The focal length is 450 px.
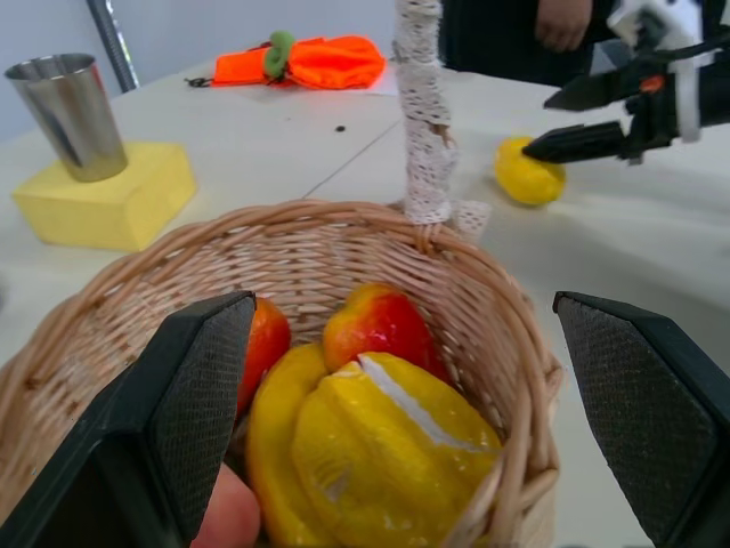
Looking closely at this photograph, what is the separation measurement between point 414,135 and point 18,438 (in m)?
0.183

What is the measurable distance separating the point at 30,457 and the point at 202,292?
10.0 centimetres

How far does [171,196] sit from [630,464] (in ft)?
1.308

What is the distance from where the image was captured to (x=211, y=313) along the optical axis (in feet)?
0.269

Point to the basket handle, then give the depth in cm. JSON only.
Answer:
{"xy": [426, 113], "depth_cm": 17.5}

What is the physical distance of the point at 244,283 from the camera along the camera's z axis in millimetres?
246

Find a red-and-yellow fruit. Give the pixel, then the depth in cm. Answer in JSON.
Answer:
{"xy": [381, 327], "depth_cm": 21.4}

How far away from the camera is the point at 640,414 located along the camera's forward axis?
0.072 metres

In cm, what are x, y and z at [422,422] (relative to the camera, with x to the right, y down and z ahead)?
(2.3, 5.9, 17.8)

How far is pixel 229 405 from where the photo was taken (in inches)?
3.34

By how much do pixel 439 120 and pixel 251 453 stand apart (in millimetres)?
156

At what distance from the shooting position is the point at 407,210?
204 mm

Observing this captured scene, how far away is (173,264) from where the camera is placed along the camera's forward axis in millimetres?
219

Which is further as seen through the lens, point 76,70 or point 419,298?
point 76,70

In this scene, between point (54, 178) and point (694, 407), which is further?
point (54, 178)

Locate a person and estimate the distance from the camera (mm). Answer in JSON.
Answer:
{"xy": [548, 27], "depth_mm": 735}

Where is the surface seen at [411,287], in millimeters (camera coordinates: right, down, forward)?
(24, 7, 232)

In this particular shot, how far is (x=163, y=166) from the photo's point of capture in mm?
385

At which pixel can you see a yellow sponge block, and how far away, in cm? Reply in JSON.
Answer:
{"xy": [103, 194], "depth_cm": 35.1}

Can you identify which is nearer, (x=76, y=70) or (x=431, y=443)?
(x=431, y=443)

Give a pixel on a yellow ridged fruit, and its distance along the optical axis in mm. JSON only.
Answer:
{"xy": [389, 446], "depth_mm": 160}

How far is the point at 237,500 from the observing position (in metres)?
0.165
